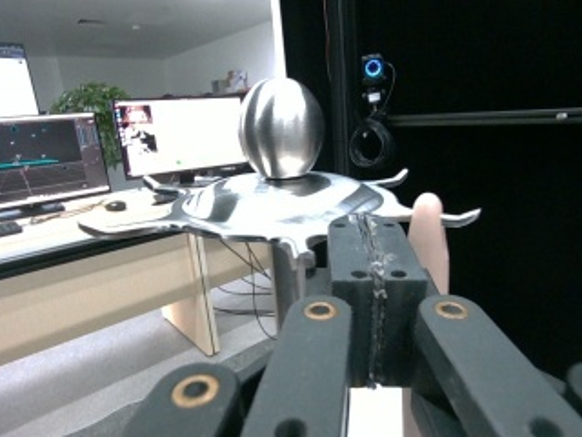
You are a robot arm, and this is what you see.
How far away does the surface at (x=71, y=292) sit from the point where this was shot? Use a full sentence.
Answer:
The depth of the surface at (x=71, y=292) is 1.51 m.
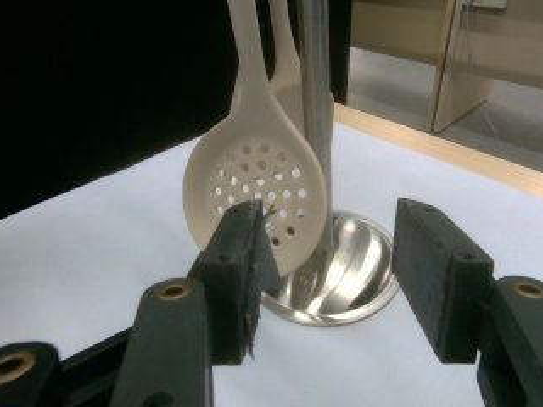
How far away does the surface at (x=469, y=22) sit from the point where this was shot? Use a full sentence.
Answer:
The depth of the surface at (x=469, y=22) is 1.47 m.
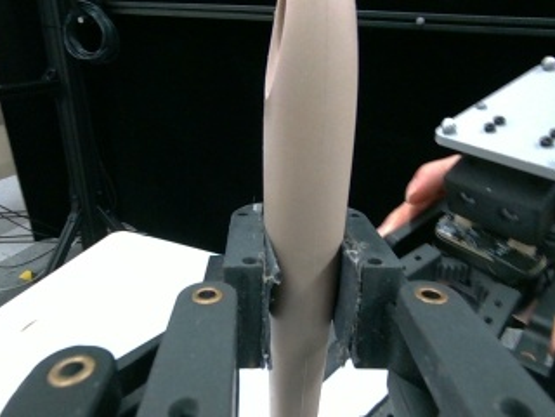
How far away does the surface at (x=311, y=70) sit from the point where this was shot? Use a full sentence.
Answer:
The depth of the surface at (x=311, y=70) is 0.07 m.
